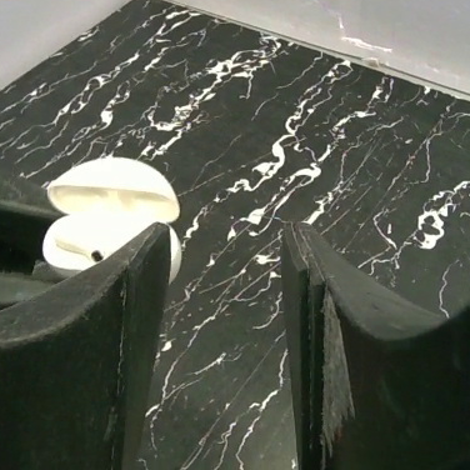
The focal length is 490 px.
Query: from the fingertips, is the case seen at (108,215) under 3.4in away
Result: Yes
